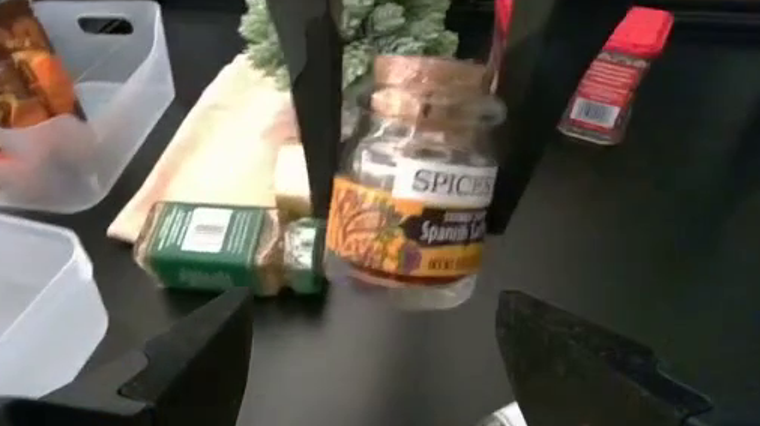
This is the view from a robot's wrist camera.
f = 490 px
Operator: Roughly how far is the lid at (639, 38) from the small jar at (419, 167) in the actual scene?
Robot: 31.9 centimeters
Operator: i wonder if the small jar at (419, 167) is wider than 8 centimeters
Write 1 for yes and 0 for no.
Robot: 0
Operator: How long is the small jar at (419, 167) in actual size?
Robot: 5.9 centimeters
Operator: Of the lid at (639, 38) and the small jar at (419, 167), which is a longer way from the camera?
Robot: the lid
